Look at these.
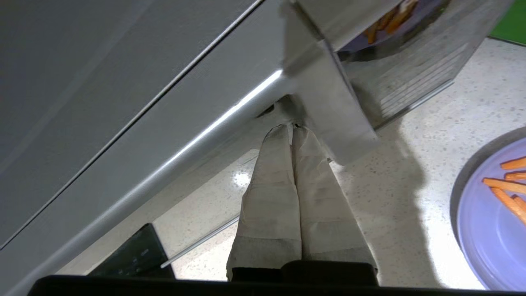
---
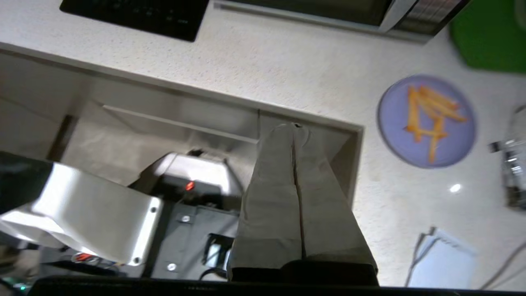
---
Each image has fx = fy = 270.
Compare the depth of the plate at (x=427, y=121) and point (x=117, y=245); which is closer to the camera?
Point (x=117, y=245)

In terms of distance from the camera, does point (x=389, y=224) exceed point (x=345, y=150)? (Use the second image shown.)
No

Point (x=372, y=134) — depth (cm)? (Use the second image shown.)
54.7 cm

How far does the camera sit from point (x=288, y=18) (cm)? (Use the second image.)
60.0 cm

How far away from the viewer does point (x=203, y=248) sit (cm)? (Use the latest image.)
50.3 cm

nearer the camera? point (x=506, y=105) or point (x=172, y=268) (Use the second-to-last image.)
Point (x=506, y=105)

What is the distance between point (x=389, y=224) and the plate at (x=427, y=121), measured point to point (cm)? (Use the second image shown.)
23.3 cm

